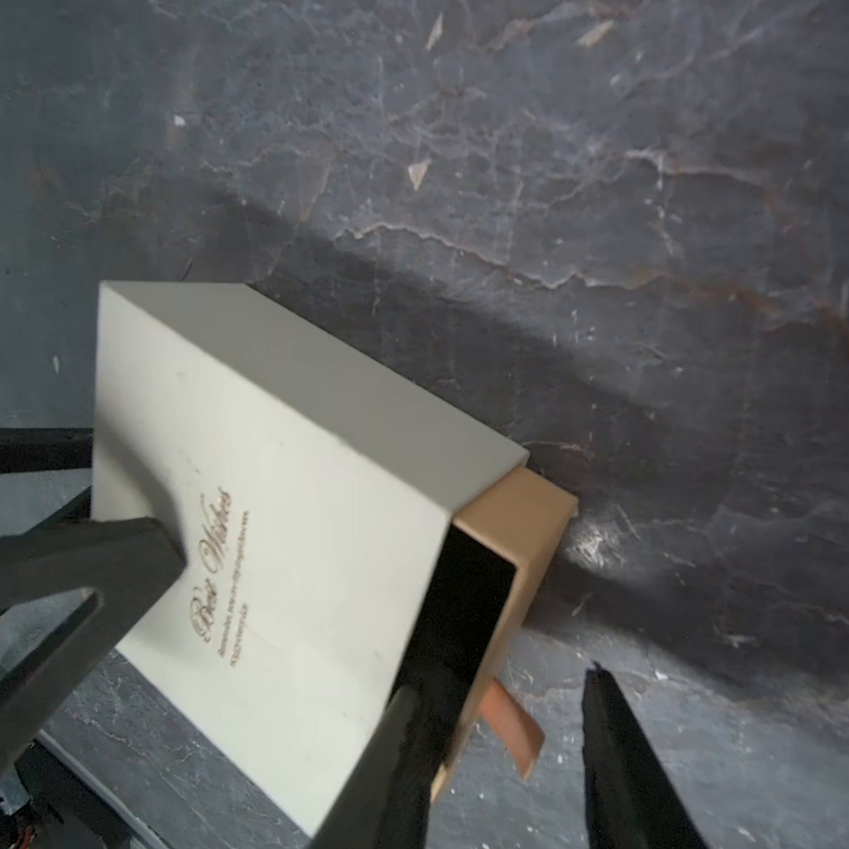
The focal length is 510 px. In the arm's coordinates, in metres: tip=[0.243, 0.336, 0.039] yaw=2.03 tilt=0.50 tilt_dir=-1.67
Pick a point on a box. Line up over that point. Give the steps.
Box: pixel (348, 508)
Where the gripper would land: (552, 641)
Offset right in the image ≈ -0.028 m
Offset up in the image ≈ 0.037 m
Image right, in the arm's axes = (cos(yaw), sin(yaw)) = (cos(2.03), sin(2.03)) = (-0.443, 0.896)
Image up, in the arm's axes = (-sin(yaw), cos(yaw)) = (-0.896, -0.443)
Move = offset right × image right + offset up × image up = -0.028 × (-0.443, 0.896) + 0.037 × (-0.896, -0.443) = (-0.021, -0.041) m
Goal = tip + move = (0.243, 0.336) + (-0.021, -0.041) = (0.222, 0.295) m
Distance to move = √((-0.021)² + (-0.041)²) = 0.046 m
Lined up to begin with (within 0.02 m)? 0.046 ≥ 0.02, so no
